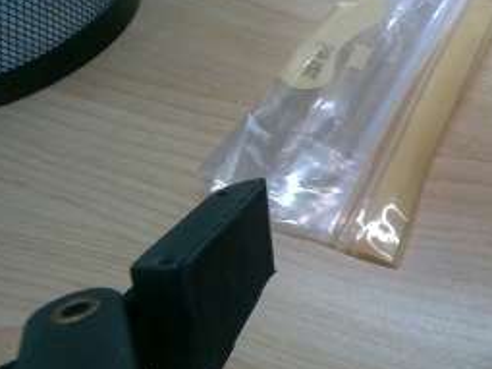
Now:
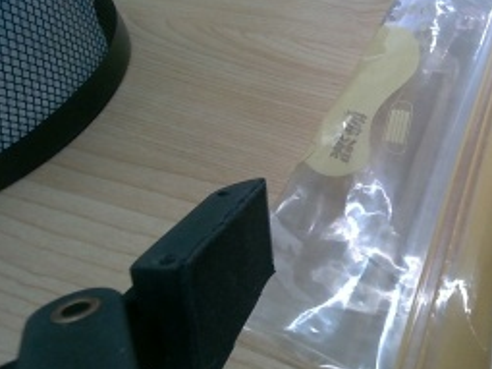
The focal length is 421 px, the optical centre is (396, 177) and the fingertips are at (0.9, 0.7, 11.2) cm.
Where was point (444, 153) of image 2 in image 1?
[398, 83]
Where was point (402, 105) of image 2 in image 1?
[365, 42]
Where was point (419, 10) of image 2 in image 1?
out of view
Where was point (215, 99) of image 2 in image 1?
[211, 36]
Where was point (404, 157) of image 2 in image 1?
[362, 81]
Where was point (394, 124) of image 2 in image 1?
[356, 55]
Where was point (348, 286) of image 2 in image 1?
[305, 168]
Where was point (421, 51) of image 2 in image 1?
[387, 4]
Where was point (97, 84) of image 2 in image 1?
[111, 17]
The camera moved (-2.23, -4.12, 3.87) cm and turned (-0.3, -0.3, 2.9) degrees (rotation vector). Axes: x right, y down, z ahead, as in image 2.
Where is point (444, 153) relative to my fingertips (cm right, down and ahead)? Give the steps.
Same point in image 1: (398, 83)
Lens distortion: small
With the camera's turn undone = (398, 83) rotated by (0.3, 0.3, -2.9) degrees = (395, 81)
Shift in y = 81 - 153 = -72 px
Pixels from centre = 81 - 177 = -96 px
Depth = (focal length · move down - pixels from centre · move ahead) / shift = (421 · (-4.12) - (-96) · 3.87) / (-72) = (-1734.52 - (-371.52)) / (-72) = -1363 / (-72) = 18.9 cm
Right of the camera = (x - centre x) · depth / focal length = (444 - 396) · 18.9 / 421 = 2.2 cm
Down from the camera = (y - centre y) · depth / focal length = (153 - 177) · 18.9 / 421 = -1.1 cm
Offset = (right, down, depth) - fingertips = (2.2, -1.1, 18.9) - (0.9, 0.7, 11.2) = (1.3, -1.8, 7.7) cm
Between the fingers? no
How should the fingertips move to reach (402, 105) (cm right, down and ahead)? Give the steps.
Same point in image 1: (365, 42)
Lens distortion: small
With the camera's turn undone = (365, 42) rotated by (0.3, 0.3, -2.9) degrees = (360, 41)
Shift in y = 41 - 105 = -64 px
Pixels from centre = 41 - 177 = -136 px
Depth = (focal length · move down - pixels from centre · move ahead) / shift = (421 · (-4.12) - (-136) · 3.87) / (-64) = (-1734.52 - (-526.32)) / (-64) = -1208.2 / (-64) = 18.9 cm
Right of the camera = (x - centre x) · depth / focal length = (402 - 396) · 18.9 / 421 = 0.3 cm
Down from the camera = (y - centre y) · depth / focal length = (105 - 177) · 18.9 / 421 = -3.2 cm
Offset = (right, down, depth) - fingertips = (0.3, -3.2, 18.9) - (0.9, 0.7, 11.2) = (-0.6, -3.9, 7.7) cm
Between the fingers? no
